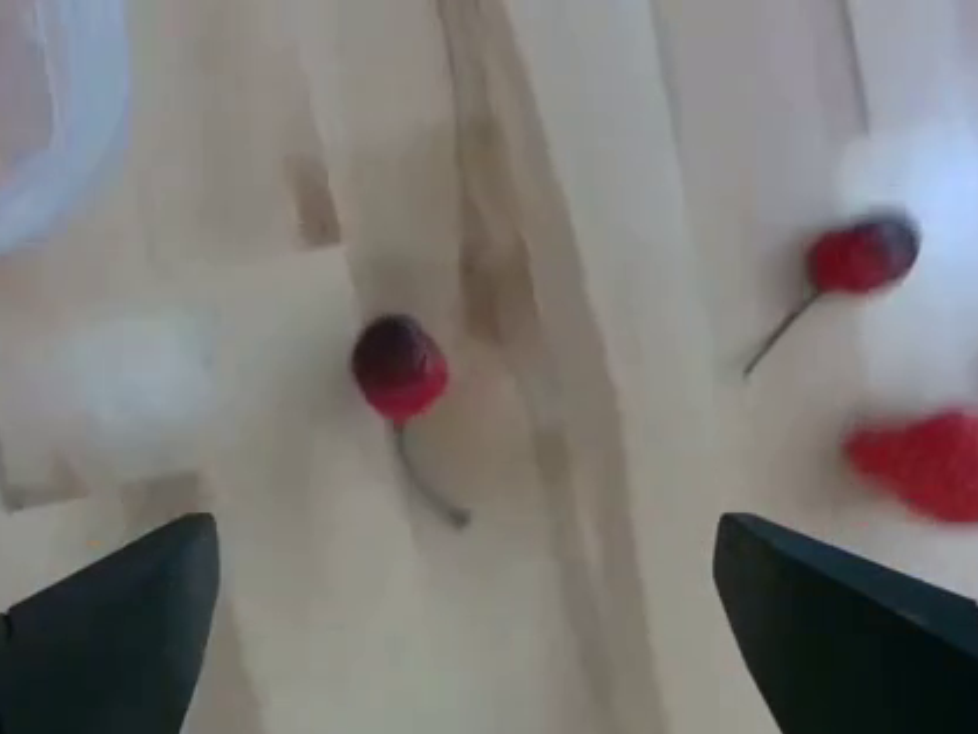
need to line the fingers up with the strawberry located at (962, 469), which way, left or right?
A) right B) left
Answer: A
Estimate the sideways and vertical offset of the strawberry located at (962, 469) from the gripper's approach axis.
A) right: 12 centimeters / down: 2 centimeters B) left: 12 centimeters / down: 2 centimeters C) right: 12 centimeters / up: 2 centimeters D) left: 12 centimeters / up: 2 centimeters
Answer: A
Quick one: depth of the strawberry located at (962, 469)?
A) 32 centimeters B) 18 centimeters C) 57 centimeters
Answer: B
